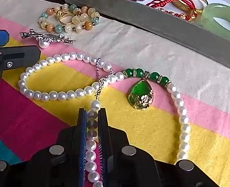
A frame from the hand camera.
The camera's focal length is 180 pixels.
> Please tell me the depth of the gray tray at x=149, y=21 as seen from the camera. Reply in plain English.
Roughly 17.9cm from the viewpoint.
> Guess how far the silver brooch at x=47, y=38 is from the lens. Reply in plain English.
It's about 17.1cm away.
> What distance is there between pixel x=26, y=60 and the silver brooch at x=47, y=38? Reply in plain English.
Around 4.3cm.
